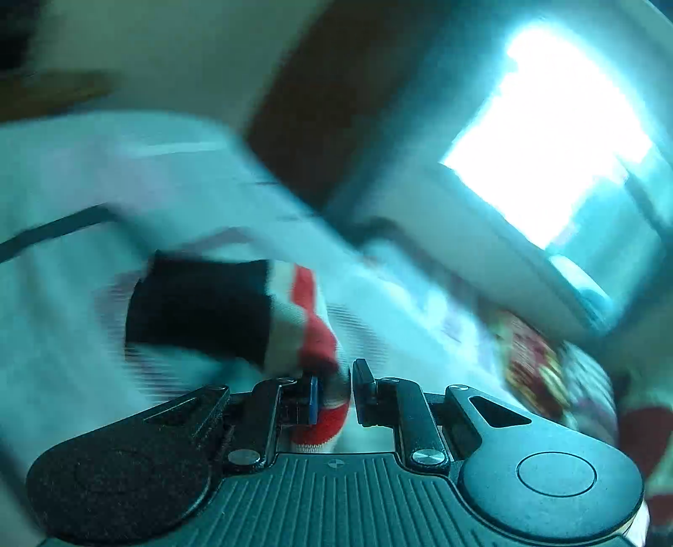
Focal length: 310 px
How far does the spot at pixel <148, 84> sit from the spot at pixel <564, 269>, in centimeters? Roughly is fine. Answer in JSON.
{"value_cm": 312}
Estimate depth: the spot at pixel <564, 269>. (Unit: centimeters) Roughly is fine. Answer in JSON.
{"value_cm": 211}
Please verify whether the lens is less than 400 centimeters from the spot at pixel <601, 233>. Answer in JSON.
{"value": true}
